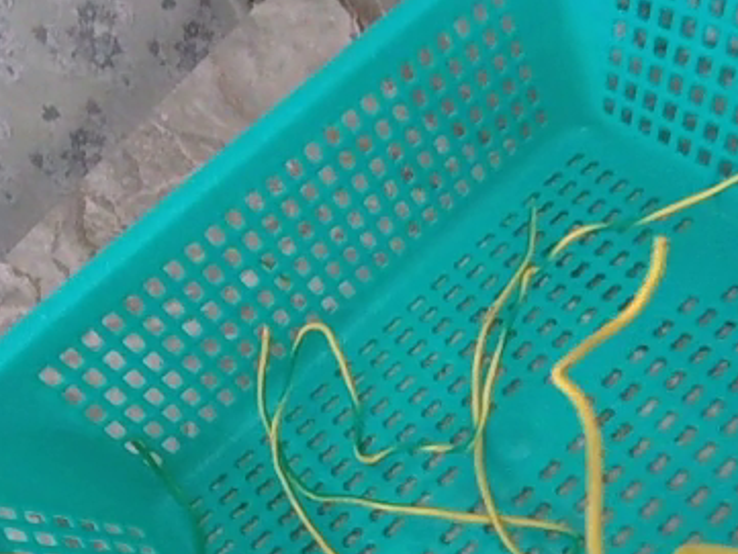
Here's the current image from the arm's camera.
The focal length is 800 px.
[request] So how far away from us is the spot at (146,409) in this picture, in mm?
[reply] 334
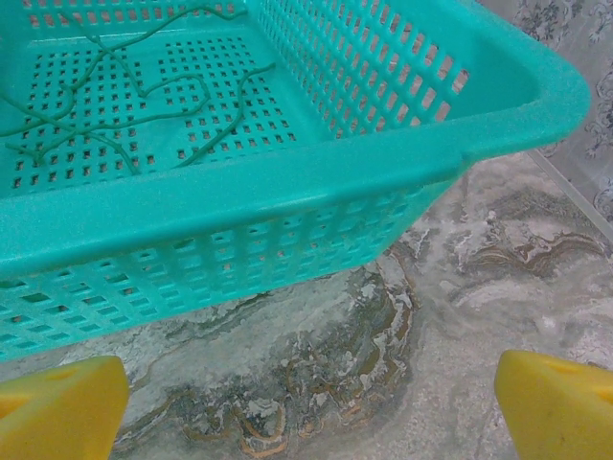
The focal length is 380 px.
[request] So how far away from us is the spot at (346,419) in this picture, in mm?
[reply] 144
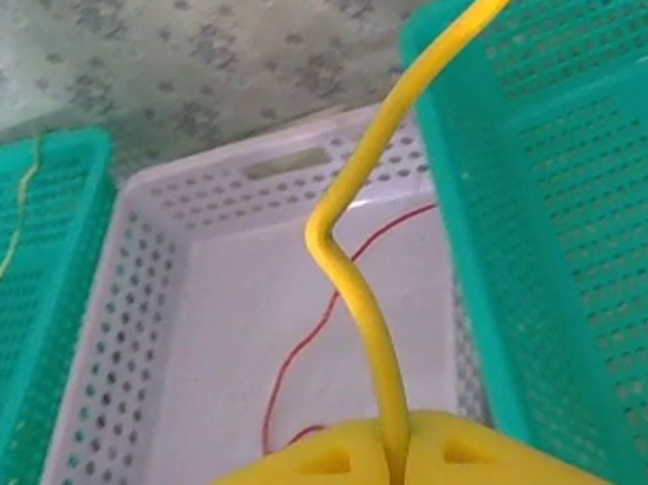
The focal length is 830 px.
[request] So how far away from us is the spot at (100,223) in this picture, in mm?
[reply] 598
